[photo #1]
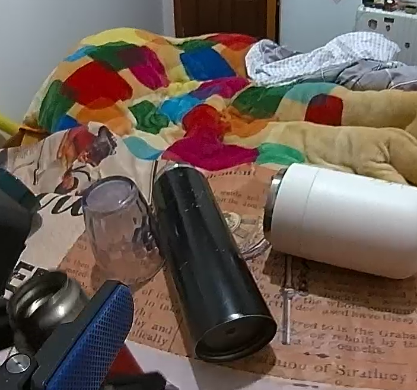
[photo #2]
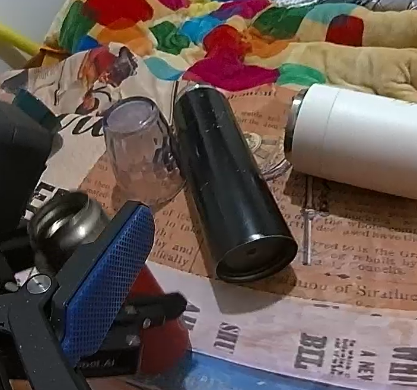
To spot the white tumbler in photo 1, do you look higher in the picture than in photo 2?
no
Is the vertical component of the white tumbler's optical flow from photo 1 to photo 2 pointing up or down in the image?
up
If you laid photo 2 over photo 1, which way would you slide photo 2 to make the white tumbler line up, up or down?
down
